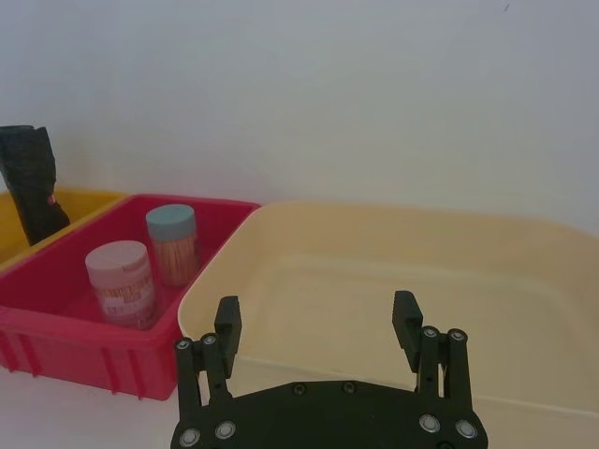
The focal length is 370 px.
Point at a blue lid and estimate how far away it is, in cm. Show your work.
Pixel: (171, 223)
Endpoints: (146, 222), (195, 222)
Span in the image = 195 − 146 = 49 px
Real span ≈ 4.8 cm
Distance from the camera = focal length × real span / span in the image = 370 × 4.8 / 49 = 36.2 cm
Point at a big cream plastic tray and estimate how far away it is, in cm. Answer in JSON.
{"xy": [374, 214], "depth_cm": 42.4}
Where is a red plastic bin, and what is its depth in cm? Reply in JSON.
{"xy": [103, 350], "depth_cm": 26.0}
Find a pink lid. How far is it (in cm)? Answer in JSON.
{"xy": [121, 282], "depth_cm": 30.6}
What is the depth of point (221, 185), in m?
0.469
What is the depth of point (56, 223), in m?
0.450
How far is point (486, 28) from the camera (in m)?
0.344
